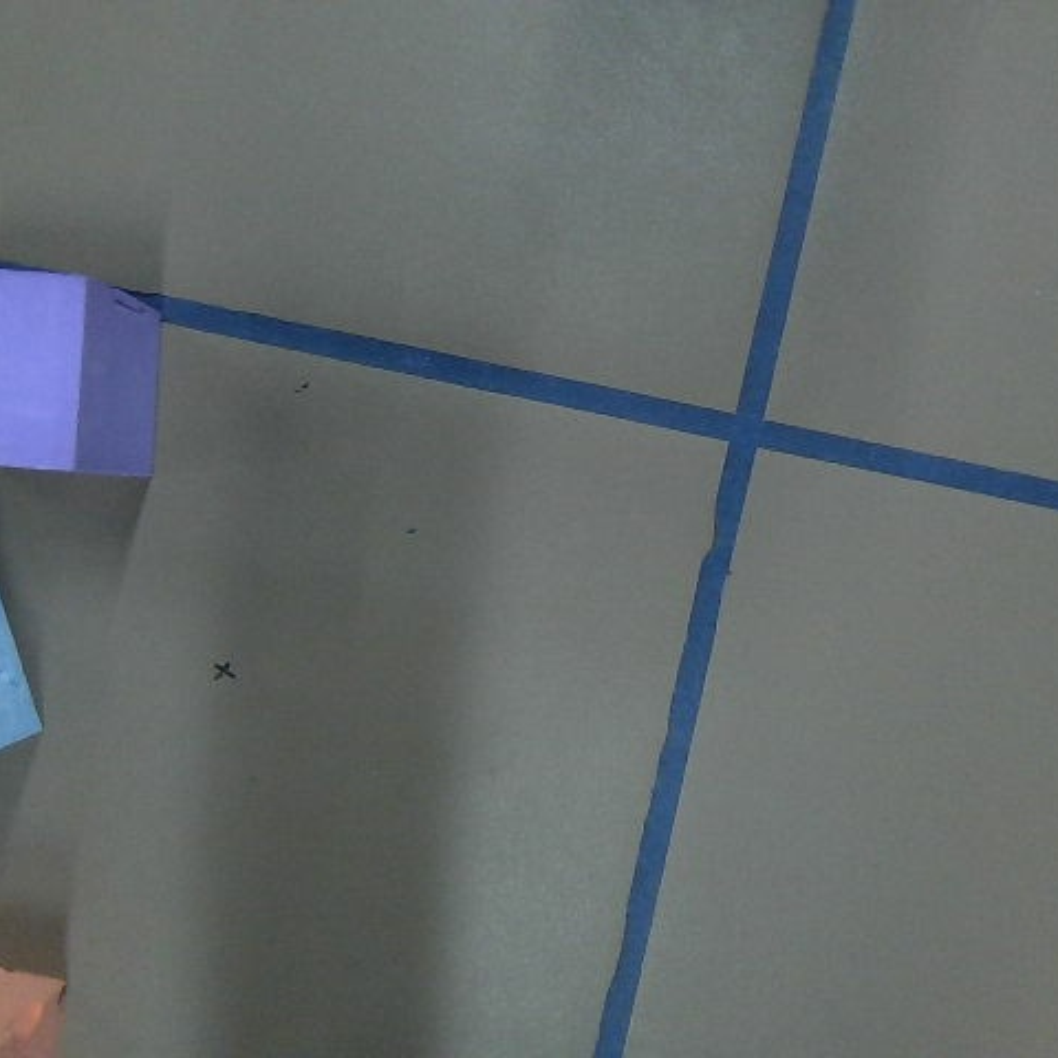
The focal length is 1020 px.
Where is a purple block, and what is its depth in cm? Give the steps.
Pixel: (23, 369)
Edge pixels: (18, 465), (31, 271)
Size in the image = sqrt((31 - 18)**2 + (465 - 271)**2) = 194 px
Physical size ~ 5.8 cm
Depth = focal length * physical size / size in the image = 1020 * 5.8 / 194 = 30.5 cm
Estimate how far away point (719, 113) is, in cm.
35.9
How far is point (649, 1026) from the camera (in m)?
0.365
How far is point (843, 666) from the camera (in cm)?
36.2
